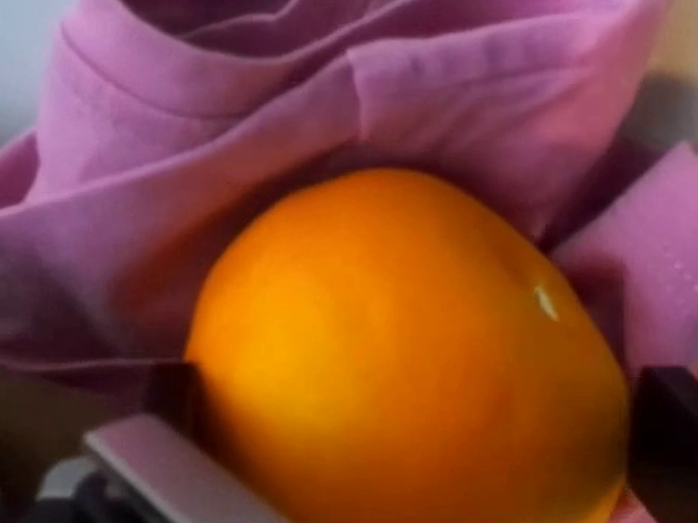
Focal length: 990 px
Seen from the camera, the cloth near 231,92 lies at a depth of 14.8 cm.
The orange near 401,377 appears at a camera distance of 14.1 cm.
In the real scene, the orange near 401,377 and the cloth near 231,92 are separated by 4.9 cm, point to point.
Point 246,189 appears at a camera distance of 15.9 cm.
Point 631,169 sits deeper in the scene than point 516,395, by 4.5 cm.
